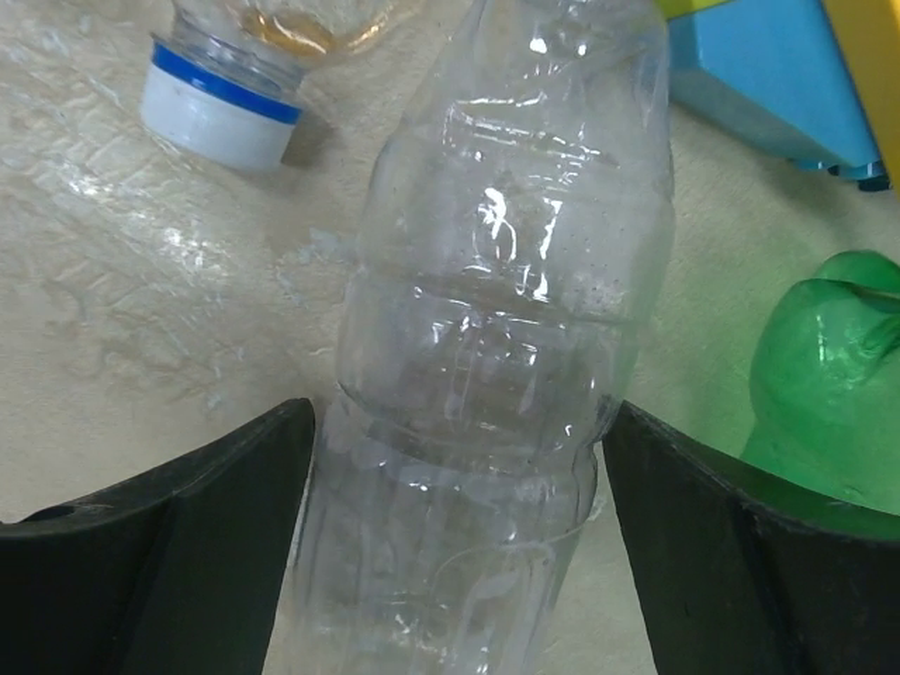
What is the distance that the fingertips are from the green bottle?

About 0.087 m

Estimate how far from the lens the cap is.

About 0.108 m

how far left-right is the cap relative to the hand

Left: 0.050 m

